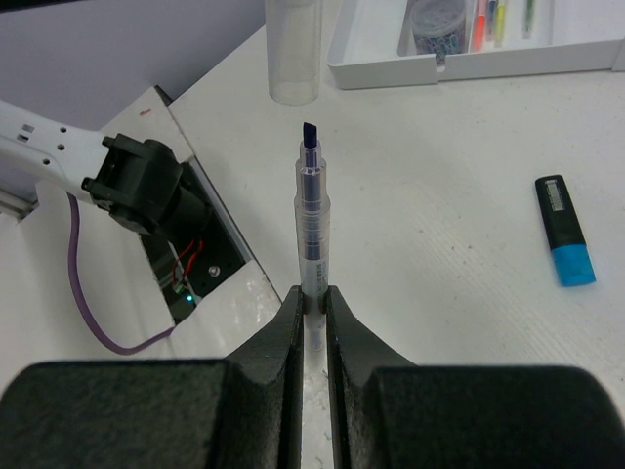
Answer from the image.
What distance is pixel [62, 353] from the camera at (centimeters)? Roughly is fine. From where the picture was taken, pixel [62, 353] is about 50 cm away.
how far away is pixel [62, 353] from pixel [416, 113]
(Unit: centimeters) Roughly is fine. Pixel [416, 113] and pixel [62, 353] sit about 55 cm from each other.
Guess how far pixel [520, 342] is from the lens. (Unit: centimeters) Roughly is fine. In camera coordinates, pixel [520, 342] has a depth of 33 cm.
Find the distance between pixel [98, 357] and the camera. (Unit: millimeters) In camera coordinates, pixel [98, 357] has a depth of 478 mm.
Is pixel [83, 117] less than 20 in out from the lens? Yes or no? No
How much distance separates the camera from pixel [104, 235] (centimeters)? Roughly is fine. Measured from the camera, pixel [104, 235] is 55 cm away.
